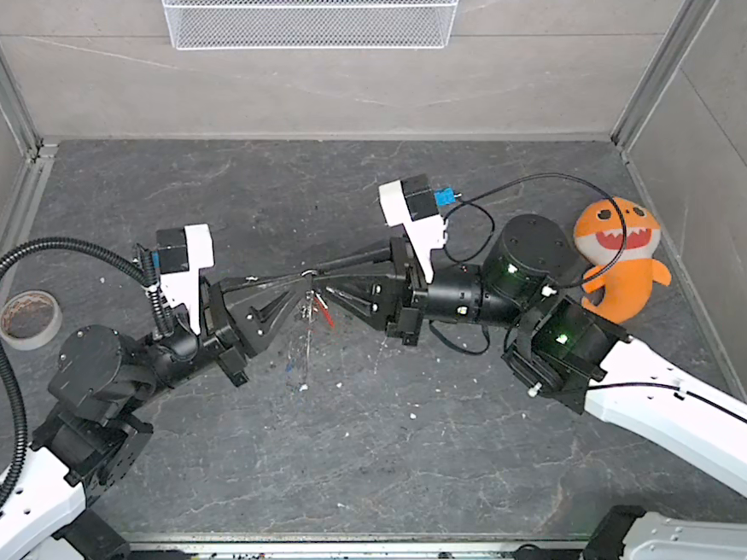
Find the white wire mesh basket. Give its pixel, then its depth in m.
(252, 5), 0.946 m
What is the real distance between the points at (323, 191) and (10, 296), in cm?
55.5
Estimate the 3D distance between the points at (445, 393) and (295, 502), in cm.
26.1
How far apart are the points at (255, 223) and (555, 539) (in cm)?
64.0
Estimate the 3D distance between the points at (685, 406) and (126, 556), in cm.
58.3
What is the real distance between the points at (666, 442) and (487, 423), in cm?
39.8
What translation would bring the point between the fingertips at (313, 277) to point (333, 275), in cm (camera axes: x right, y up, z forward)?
1.8, 0.4, -1.8
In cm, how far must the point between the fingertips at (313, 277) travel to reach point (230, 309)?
9.0
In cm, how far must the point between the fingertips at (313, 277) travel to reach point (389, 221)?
9.9
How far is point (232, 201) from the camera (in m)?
1.136
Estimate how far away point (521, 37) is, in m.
1.084
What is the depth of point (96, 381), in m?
0.496
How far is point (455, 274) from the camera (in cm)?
57.7
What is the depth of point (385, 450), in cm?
85.4
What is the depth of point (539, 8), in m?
1.044
